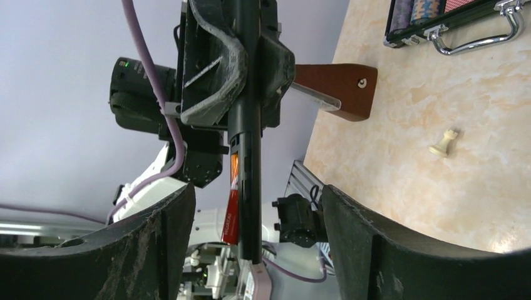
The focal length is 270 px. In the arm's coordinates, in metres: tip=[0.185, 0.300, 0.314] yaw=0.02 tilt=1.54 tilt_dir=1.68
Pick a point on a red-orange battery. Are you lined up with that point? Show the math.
Red-orange battery: pixel (231, 209)
Where the gripper would land if it went straight down: (258, 189)
Offset right in the image ≈ 0.004 m
Offset up in the image ≈ -0.016 m
Image right, in the arm's axes = (cos(yaw), sin(yaw)) = (cos(0.02), sin(0.02)) = (1.000, 0.020)
Image up, in the arm's axes = (-sin(yaw), cos(yaw)) = (-0.020, 1.000)
Move = offset right × image right + offset up × image up = 0.004 × (1.000, 0.020) + (-0.016) × (-0.020, 1.000) = (0.004, -0.016) m
New position = tip + move = (0.185, 0.300) + (0.004, -0.016) = (0.189, 0.284) m
Length of the move = √(0.004² + (-0.016)²) = 0.016 m
Lined up (within 0.02 m)? 0.016 < 0.02, so yes
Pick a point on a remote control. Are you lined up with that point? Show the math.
Remote control: pixel (252, 206)
Where the gripper would land if it went straight down: (258, 189)
Offset right in the image ≈ 0.012 m (measured parallel to the ground, though from here the point appears left of the landing spot)
Offset up in the image ≈ -0.016 m
Image right, in the arm's axes = (cos(yaw), sin(yaw)) = (cos(0.02), sin(0.02)) = (1.000, 0.020)
Image up, in the arm's axes = (-sin(yaw), cos(yaw)) = (-0.020, 1.000)
Move = offset right × image right + offset up × image up = 0.012 × (1.000, 0.020) + (-0.016) × (-0.020, 1.000) = (0.012, -0.016) m
New position = tip + move = (0.185, 0.300) + (0.012, -0.016) = (0.197, 0.284) m
Length of the move = √(0.012² + (-0.016)²) = 0.02000 m
Lined up (within 0.02 m)? 0.02000 ≥ 0.02, so no
